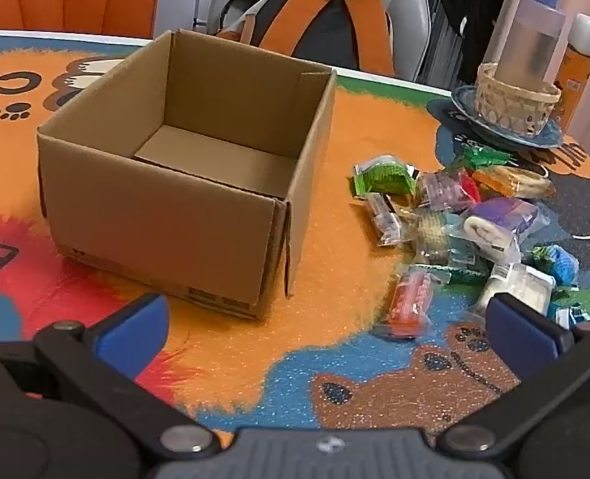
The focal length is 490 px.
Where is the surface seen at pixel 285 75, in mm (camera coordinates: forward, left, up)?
(404, 9, 141)

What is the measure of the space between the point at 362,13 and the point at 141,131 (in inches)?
25.12

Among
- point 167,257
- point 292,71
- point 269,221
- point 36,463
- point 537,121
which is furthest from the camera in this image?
point 537,121

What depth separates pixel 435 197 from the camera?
417mm

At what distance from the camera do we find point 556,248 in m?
0.375

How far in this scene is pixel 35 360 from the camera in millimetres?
85

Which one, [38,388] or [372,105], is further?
[372,105]

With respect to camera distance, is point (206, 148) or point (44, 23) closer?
point (206, 148)

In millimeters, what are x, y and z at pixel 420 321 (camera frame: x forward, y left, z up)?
(307, -81, -55)

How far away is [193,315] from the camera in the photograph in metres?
0.304

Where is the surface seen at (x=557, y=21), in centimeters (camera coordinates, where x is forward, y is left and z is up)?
(47.5, -31.3, 25.4)

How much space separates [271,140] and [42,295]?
249 millimetres

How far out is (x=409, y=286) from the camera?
328mm

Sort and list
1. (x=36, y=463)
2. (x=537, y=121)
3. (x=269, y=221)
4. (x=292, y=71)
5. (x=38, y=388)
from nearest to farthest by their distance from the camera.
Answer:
(x=36, y=463) → (x=38, y=388) → (x=269, y=221) → (x=292, y=71) → (x=537, y=121)

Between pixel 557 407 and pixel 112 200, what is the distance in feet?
0.808

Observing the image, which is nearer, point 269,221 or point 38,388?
point 38,388

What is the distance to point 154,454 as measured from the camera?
0.061 meters

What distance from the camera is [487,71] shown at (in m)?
0.569

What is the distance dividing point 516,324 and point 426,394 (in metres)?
0.193

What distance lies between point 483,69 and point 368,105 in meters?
0.161

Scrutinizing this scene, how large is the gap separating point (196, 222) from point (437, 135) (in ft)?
1.310

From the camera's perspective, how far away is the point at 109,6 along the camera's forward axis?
39.68 inches

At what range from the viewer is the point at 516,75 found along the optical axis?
1.715 feet
